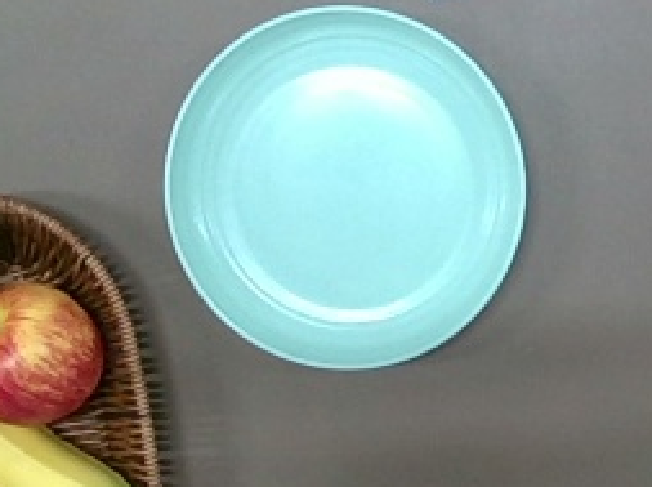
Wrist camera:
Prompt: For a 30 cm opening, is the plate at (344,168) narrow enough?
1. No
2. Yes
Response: 2. Yes

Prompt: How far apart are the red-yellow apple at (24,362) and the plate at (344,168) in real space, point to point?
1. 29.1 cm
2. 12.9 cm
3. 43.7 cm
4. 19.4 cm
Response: 4. 19.4 cm

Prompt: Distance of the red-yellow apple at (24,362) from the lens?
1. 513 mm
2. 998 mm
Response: 1. 513 mm

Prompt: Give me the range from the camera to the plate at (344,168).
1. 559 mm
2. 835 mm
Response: 1. 559 mm

